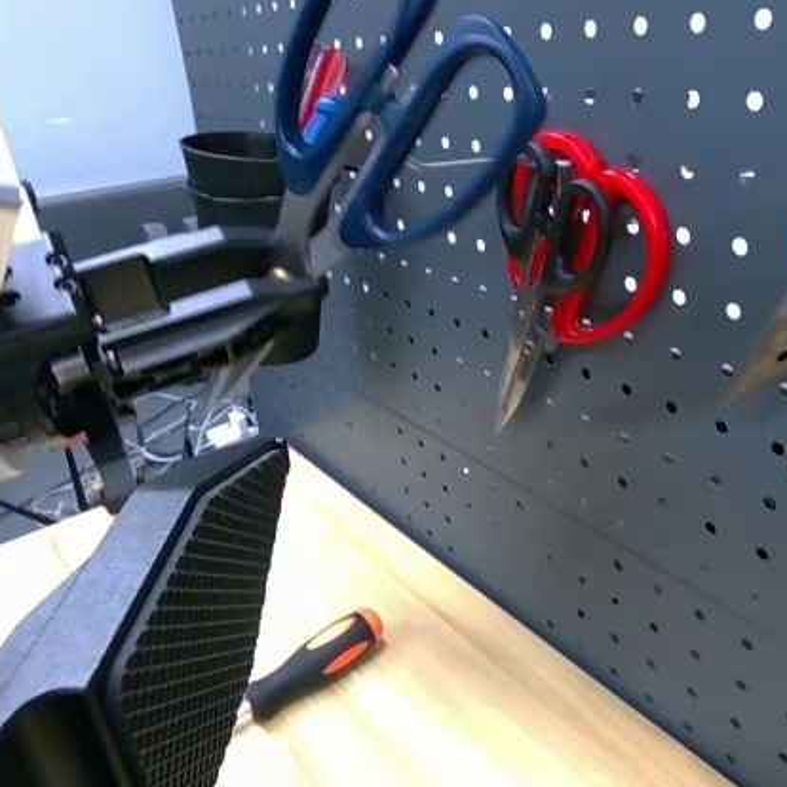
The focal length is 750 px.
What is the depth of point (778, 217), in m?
0.238
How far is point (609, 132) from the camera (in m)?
0.279
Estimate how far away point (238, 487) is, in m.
0.085
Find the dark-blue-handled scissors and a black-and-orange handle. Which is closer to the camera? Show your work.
Dark-blue-handled scissors: at (312, 164), depth ≈ 21.7 cm
Black-and-orange handle: at (346, 639), depth ≈ 43.2 cm
Comparison: 21.7 < 43.2
Answer: dark-blue-handled scissors
